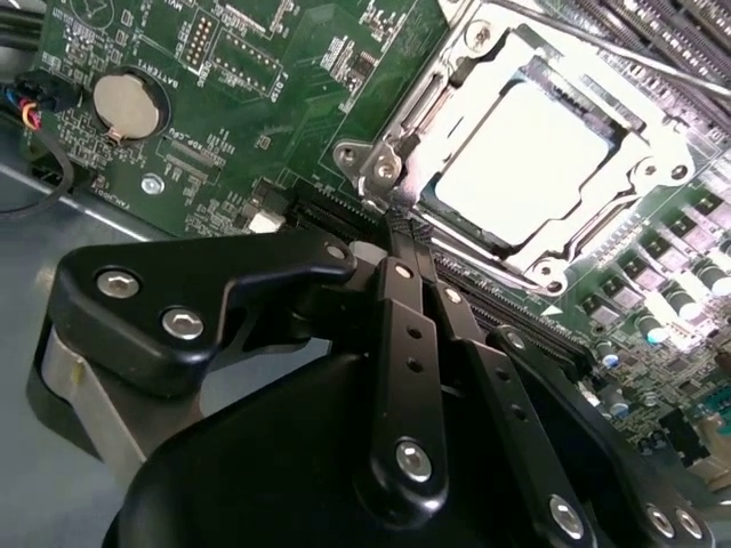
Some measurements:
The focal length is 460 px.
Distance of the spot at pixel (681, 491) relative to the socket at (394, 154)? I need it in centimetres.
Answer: 20.5 centimetres
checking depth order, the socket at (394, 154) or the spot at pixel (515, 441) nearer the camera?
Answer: The spot at pixel (515, 441)
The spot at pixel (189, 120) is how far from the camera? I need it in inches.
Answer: 5.7 inches
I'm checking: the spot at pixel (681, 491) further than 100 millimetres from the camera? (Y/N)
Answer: Y
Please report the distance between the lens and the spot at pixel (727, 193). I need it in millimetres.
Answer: 151 millimetres
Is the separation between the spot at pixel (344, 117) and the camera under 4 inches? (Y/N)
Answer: N
